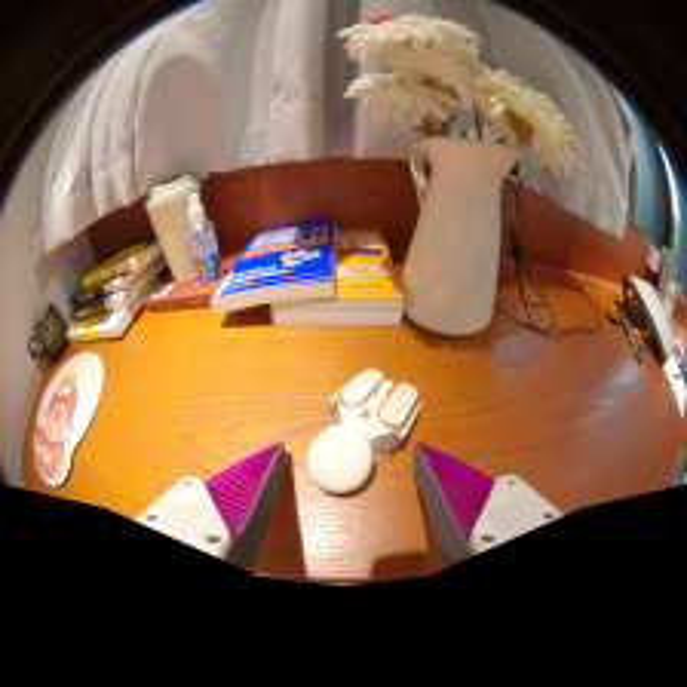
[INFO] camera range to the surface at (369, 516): 16 cm
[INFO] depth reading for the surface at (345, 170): 36 cm
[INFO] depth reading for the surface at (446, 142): 17 cm
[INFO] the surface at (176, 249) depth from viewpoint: 32 cm
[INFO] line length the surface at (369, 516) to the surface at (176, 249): 41 cm
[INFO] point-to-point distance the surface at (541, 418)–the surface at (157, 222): 53 cm
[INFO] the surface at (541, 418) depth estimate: 21 cm
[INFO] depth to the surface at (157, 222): 28 cm
